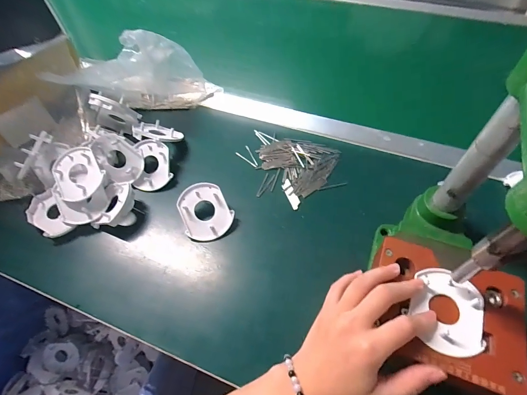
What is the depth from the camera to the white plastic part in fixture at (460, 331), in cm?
25.7
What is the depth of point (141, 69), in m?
0.425
